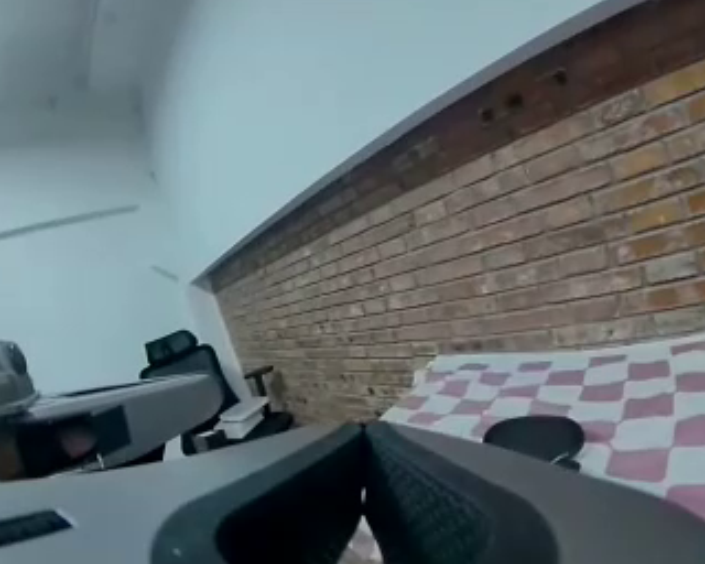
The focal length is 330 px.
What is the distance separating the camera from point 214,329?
8.225 ft

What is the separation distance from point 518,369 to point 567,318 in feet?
0.566

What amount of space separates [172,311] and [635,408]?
2727 mm

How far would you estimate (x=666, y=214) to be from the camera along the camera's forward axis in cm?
50.0

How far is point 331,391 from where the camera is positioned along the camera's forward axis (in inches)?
63.05

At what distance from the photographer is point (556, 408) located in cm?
54.4

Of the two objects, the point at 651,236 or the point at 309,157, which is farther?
the point at 309,157

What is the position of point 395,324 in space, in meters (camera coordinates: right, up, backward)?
(0.149, -0.151, -1.153)

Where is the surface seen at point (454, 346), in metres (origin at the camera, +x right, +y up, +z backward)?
(0.313, -0.202, -0.989)

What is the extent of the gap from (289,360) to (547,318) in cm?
141.3

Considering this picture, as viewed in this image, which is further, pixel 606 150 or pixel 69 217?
pixel 69 217

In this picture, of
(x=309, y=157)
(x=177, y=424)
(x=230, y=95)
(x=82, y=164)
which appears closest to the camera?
(x=177, y=424)

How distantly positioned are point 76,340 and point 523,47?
285.1 centimetres

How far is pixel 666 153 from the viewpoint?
466 millimetres

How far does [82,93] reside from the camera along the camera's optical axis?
2107 millimetres

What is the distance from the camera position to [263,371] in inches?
76.25

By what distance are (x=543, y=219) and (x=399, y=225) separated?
43.6 cm

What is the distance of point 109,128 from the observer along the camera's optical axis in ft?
7.361

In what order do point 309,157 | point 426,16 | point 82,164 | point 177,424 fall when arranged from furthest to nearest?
point 82,164 > point 309,157 > point 426,16 > point 177,424

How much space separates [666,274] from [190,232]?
2348 millimetres

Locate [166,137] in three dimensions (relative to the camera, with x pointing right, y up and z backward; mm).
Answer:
(-1305, 985, -2049)

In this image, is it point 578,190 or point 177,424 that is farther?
point 578,190

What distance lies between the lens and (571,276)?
0.683 m
